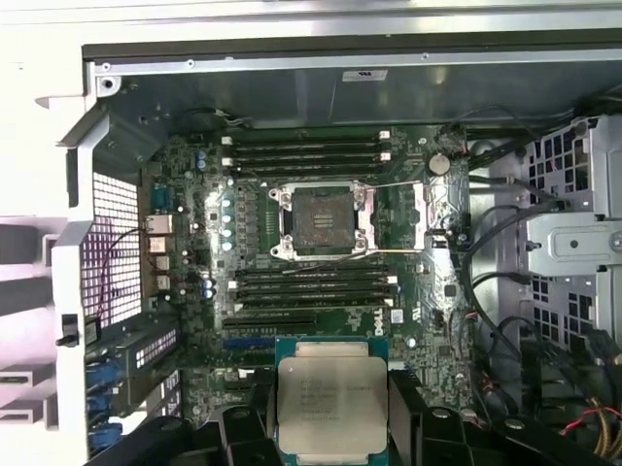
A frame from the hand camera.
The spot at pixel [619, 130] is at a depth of 0.293 meters.
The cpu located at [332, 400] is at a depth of 0.145 meters.
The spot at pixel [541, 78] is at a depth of 0.270 meters.
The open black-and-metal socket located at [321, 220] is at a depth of 0.370 meters.
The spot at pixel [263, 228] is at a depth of 0.374 meters.
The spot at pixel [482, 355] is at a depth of 0.383 meters.
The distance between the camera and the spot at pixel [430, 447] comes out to 0.092 meters.
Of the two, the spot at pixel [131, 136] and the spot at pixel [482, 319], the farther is the spot at pixel [482, 319].
